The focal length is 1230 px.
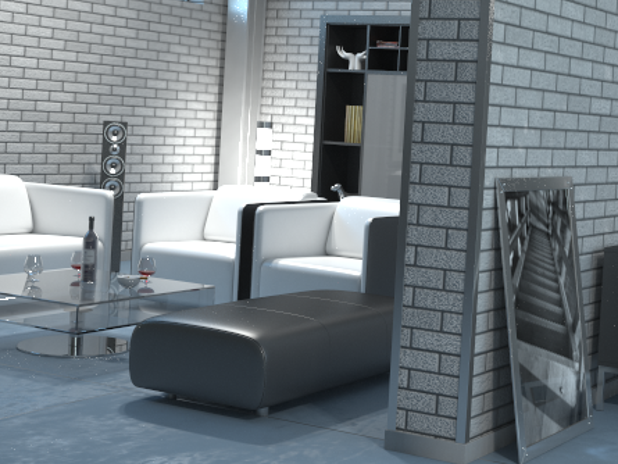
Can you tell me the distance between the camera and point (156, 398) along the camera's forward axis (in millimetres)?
5083

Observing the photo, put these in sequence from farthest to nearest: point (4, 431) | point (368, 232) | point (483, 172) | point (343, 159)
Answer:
point (343, 159) → point (368, 232) → point (4, 431) → point (483, 172)

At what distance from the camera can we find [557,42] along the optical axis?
4.58m

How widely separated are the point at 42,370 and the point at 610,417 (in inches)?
95.6

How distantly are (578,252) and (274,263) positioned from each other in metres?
2.26

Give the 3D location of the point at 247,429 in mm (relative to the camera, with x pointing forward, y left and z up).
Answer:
(4620, 215, -717)

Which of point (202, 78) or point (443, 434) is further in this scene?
point (202, 78)

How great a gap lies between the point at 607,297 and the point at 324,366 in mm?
1194

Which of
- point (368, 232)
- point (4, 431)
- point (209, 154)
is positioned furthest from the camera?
point (209, 154)

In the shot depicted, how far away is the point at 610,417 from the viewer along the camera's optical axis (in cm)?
497

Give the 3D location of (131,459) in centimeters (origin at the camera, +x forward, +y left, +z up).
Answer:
(421, 57, -74)

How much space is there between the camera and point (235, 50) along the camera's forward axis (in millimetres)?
9994

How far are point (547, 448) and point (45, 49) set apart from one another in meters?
5.40

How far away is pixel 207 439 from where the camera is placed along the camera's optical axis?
447 centimetres

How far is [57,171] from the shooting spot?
8877mm

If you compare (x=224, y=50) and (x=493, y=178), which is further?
(x=224, y=50)

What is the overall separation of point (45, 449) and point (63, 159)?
4.84 m

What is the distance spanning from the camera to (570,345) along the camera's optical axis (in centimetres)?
465

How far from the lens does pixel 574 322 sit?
4698 mm

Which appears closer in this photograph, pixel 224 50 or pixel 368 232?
pixel 368 232

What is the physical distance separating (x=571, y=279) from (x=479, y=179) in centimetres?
81

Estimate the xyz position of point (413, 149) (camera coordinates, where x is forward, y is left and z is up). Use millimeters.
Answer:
(4287, -363, 288)

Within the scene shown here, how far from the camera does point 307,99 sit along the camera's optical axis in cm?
1000
